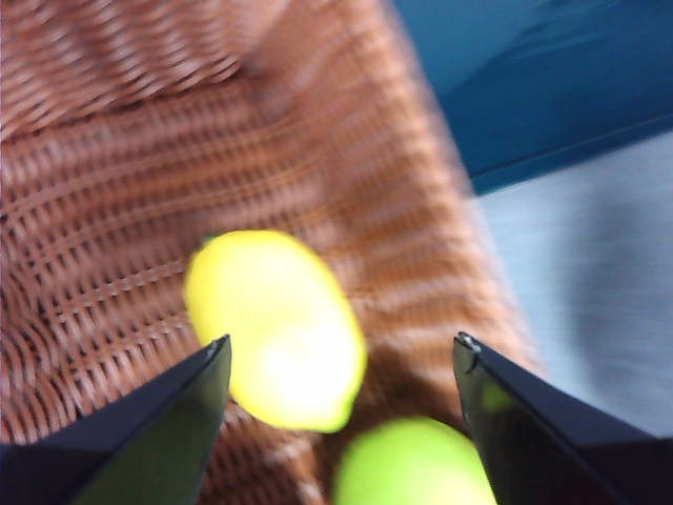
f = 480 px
[INFO] the yellow lemon seen at (278, 330) horizontal offset from tool tip: 2.2 cm left
[INFO] EE-frame delta to the green apple seen at (415, 464): 2.4 cm right, 5.3 cm down, 1.2 cm forward
[INFO] the yellow lemon seen at (278, 330) depth estimate: 16.0 cm
